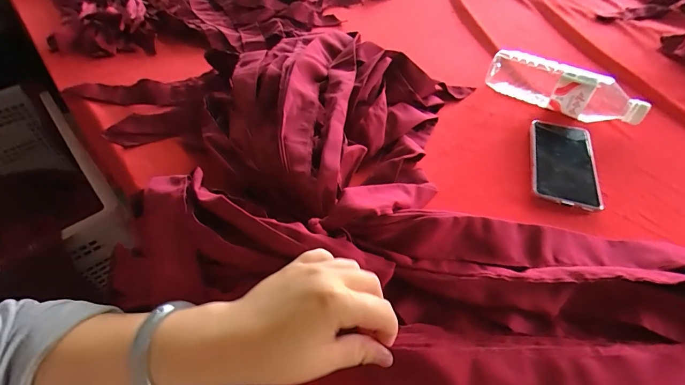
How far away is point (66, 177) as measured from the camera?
1.162 meters

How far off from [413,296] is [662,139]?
1.522 ft

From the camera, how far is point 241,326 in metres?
0.210

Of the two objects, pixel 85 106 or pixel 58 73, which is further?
pixel 58 73

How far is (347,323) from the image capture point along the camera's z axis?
21.8cm

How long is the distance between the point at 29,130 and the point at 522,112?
1390mm

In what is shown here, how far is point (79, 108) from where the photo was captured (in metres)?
0.574

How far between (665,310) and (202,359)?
37.1 cm

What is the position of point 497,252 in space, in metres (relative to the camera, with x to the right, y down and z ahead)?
(0.143, 0.055, 0.320)

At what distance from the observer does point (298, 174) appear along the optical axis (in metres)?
0.335

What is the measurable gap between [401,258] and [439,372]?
0.094m

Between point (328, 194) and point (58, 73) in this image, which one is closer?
point (328, 194)

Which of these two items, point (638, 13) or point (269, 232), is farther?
point (638, 13)

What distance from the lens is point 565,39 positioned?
761 mm

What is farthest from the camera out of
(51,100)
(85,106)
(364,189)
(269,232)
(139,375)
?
(51,100)

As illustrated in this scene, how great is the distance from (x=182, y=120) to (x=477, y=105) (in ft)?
1.512

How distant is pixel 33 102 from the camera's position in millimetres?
1071

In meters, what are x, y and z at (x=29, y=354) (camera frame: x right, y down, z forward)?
(-0.212, 0.110, 0.235)

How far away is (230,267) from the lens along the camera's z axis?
0.290 meters

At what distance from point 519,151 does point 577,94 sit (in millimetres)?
140

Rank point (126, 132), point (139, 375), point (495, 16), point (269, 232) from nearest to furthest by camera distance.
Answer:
point (139, 375) → point (269, 232) → point (126, 132) → point (495, 16)

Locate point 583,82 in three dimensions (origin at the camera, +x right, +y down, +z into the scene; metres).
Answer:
(0.353, -0.162, 0.509)

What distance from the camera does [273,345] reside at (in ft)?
0.677
